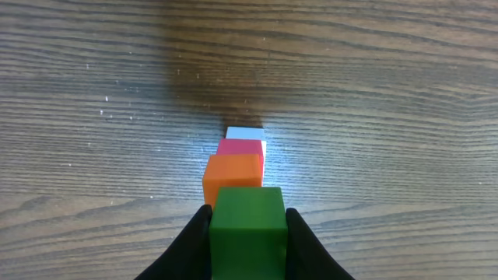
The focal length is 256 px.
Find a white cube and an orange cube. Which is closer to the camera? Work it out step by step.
White cube: at (246, 132), depth ~ 17.8 cm
Orange cube: at (232, 178), depth ~ 11.2 cm
Depths: 11.2 < 17.8
Closer to the camera: orange cube
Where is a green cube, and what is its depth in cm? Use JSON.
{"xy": [247, 218], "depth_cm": 8.5}
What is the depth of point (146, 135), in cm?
18.5
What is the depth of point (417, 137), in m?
0.189
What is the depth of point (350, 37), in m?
0.164
